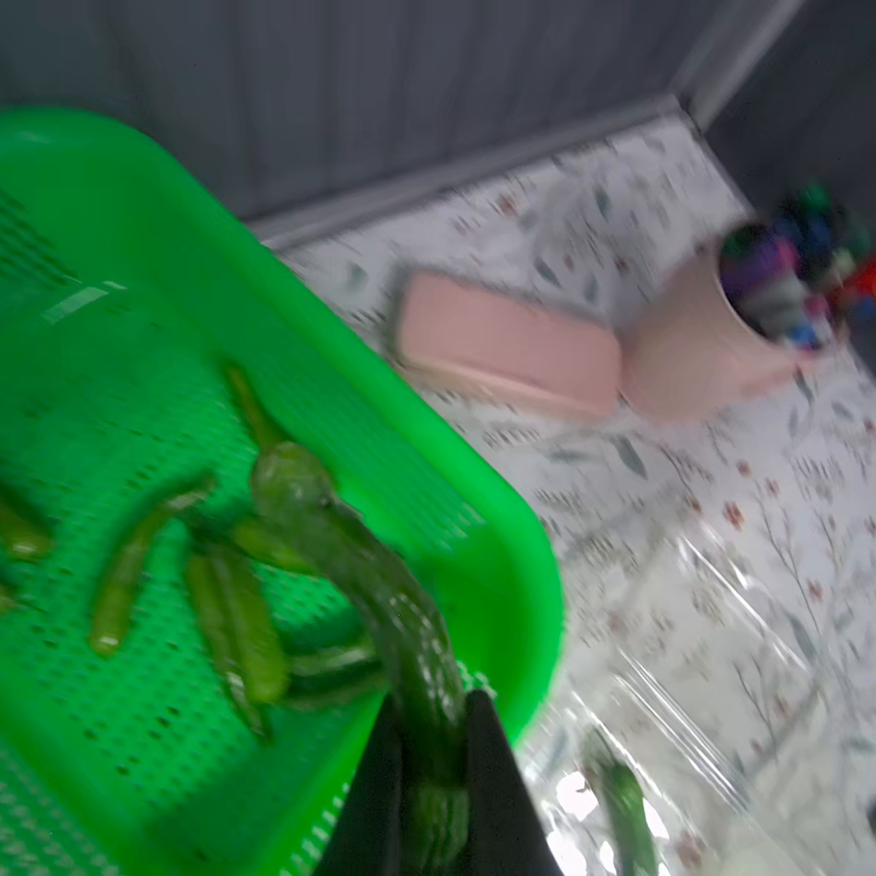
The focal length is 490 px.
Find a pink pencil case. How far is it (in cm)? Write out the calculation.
Pixel: (485, 344)
Edges: (399, 320), (617, 376)
Span in pixels = sqrt((617 - 399)**2 + (376 - 320)**2) = 225 px
Real span ~ 16.1 cm
Depth = focal length * real span / span in pixels = 490 * 16.1 / 225 = 35.1 cm
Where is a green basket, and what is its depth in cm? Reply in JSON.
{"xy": [3, 299], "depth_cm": 28.6}
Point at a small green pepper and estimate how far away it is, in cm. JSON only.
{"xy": [120, 585], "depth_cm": 26.0}
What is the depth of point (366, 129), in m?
0.37
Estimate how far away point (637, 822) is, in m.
0.30
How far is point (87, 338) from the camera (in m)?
0.31
